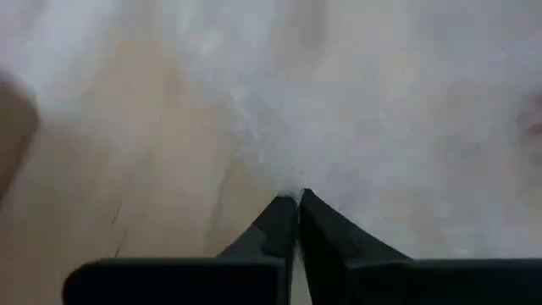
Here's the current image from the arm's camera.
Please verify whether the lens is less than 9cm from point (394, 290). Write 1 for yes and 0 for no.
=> 1
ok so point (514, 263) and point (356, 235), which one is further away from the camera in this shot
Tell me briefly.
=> Point (356, 235), I'd say.
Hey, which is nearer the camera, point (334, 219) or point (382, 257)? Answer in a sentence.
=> It looks like point (382, 257) is nearer.
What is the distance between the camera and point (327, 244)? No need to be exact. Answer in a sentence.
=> It's 7cm away.
